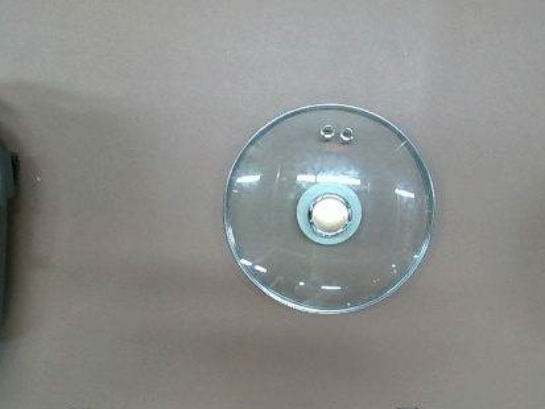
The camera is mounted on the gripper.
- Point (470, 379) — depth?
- About 59.3 cm.
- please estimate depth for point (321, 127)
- About 57.7 cm.
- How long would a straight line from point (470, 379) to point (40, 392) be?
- About 52.7 cm.
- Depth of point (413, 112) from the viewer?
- About 57.1 cm.
